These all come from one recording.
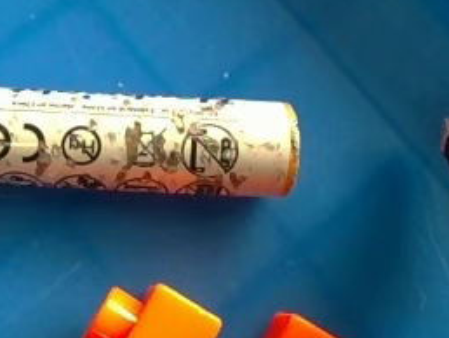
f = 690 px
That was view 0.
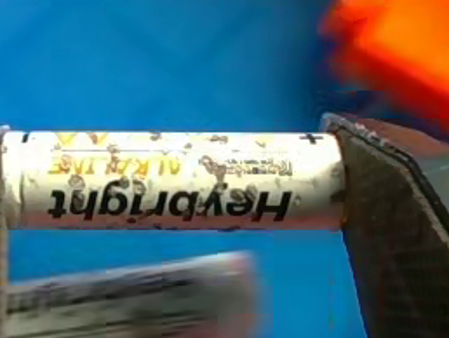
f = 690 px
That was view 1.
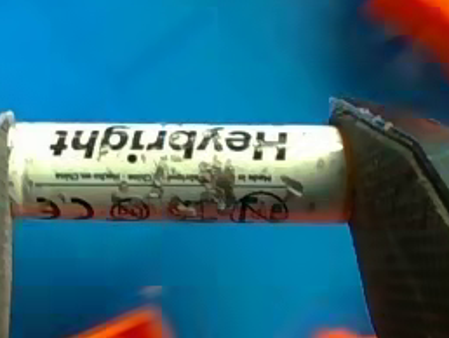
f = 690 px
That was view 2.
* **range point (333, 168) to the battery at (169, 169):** 23 millimetres
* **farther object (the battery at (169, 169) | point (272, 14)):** point (272, 14)
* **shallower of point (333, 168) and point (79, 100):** point (333, 168)
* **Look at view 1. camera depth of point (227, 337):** 114 millimetres
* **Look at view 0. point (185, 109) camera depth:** 100 millimetres
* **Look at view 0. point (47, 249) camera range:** 104 millimetres
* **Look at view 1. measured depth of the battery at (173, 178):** 98 millimetres
